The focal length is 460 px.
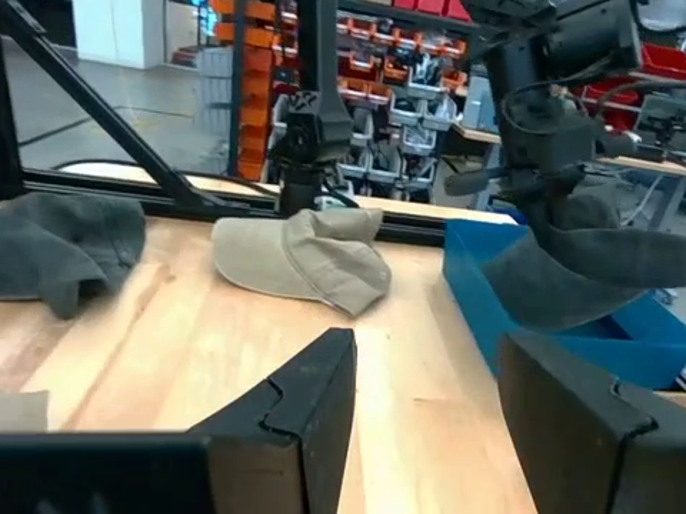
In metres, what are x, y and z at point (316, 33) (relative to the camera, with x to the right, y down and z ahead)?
(-0.030, -0.262, 0.546)

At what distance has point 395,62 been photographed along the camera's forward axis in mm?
2105

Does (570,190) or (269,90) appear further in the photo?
(269,90)

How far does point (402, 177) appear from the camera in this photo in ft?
7.52

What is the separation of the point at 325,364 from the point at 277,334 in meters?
0.35

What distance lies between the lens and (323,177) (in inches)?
24.47

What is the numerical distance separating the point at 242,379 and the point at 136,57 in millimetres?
5050

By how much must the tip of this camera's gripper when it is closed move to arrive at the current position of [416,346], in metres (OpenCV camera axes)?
(0.051, 0.066, 0.329)

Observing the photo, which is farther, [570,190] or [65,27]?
[65,27]

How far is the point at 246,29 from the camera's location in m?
2.51

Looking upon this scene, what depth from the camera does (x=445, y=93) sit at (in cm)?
212.5

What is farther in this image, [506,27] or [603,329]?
[603,329]

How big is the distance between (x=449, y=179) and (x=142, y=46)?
16.342 ft

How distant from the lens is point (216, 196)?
0.65 meters

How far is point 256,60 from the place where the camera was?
8.416 ft

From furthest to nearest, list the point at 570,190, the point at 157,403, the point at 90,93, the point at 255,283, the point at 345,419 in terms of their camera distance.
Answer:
the point at 90,93 → the point at 255,283 → the point at 570,190 → the point at 157,403 → the point at 345,419

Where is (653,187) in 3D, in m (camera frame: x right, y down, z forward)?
(1.940, -0.433, 2.719)

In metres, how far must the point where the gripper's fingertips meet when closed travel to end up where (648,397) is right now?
0.05

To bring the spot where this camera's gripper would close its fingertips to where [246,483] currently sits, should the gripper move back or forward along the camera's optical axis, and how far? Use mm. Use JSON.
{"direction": "back", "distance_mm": 64}

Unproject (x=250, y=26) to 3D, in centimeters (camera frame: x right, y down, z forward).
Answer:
(-48.5, -122.7, 250.4)

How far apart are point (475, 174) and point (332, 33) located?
0.27m

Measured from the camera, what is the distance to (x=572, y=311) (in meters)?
0.39

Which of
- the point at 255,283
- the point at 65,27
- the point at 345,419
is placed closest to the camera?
the point at 345,419

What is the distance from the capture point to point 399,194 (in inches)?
91.59

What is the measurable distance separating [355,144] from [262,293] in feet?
6.21

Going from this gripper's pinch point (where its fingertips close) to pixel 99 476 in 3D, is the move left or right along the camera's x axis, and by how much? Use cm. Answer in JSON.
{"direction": "left", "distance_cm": 3.9}

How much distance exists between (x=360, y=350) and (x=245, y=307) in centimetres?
12.2
